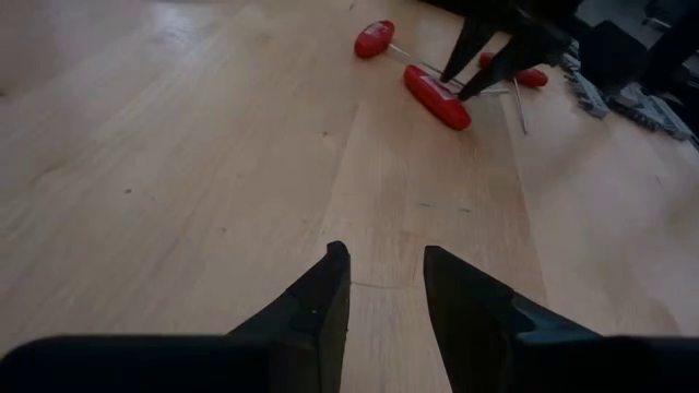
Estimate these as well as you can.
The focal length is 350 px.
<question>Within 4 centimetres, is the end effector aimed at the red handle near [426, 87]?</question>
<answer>no</answer>
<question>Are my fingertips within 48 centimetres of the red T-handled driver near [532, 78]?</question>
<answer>yes</answer>
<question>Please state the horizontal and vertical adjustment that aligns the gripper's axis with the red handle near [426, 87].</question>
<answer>The sideways and vertical offset from the gripper's axis to the red handle near [426, 87] is 2.0 inches to the right and 1.7 inches up.</answer>
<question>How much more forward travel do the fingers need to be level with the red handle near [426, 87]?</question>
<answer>Along the gripper's pointing direction, the red handle near [426, 87] lies ahead of the fingertips by 8.2 inches.</answer>
